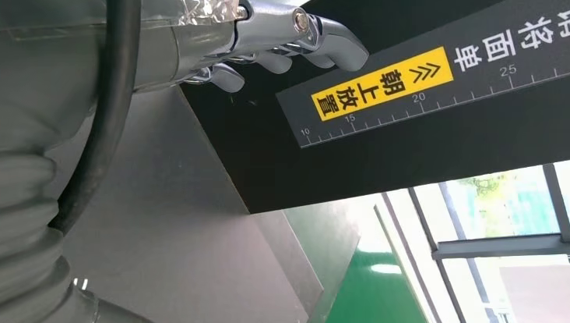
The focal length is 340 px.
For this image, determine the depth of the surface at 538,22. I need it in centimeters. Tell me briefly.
In camera coordinates, the surface at 538,22 has a depth of 16.6 centimeters.
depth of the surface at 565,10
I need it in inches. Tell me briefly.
In this image, the depth of the surface at 565,10 is roughly 6.3 inches.
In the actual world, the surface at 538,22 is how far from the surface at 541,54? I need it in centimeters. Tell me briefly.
The surface at 538,22 and the surface at 541,54 sit about 1.6 centimeters from each other.
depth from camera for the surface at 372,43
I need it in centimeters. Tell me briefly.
From the viewpoint of this photo, the surface at 372,43 is 20.8 centimeters away.
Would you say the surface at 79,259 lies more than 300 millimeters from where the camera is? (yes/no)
No.
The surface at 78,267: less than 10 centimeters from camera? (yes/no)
No.
